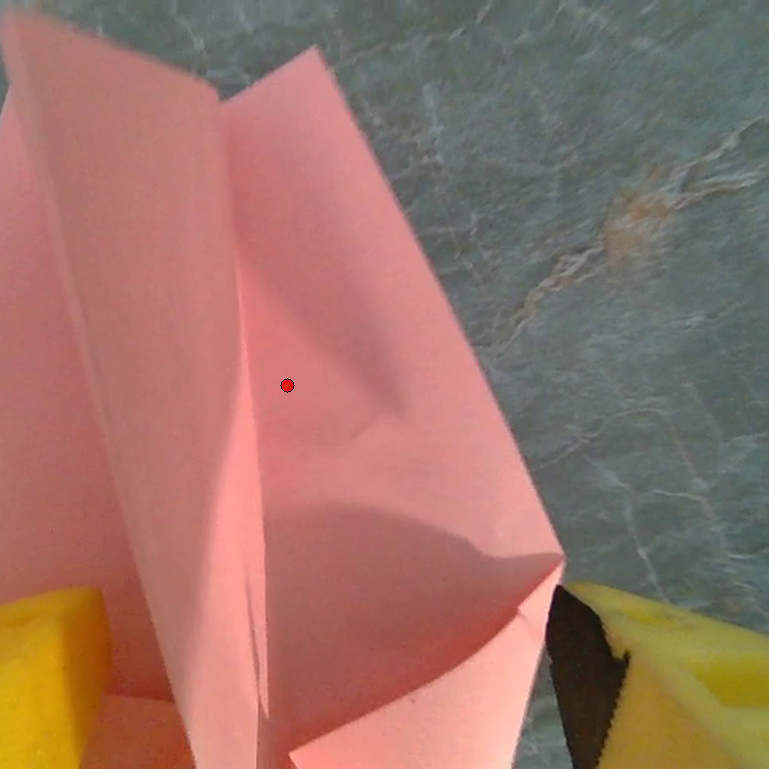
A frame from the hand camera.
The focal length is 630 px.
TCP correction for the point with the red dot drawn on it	0.6 cm to the left, then 2.3 cm up
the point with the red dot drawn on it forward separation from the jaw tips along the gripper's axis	3.2 cm
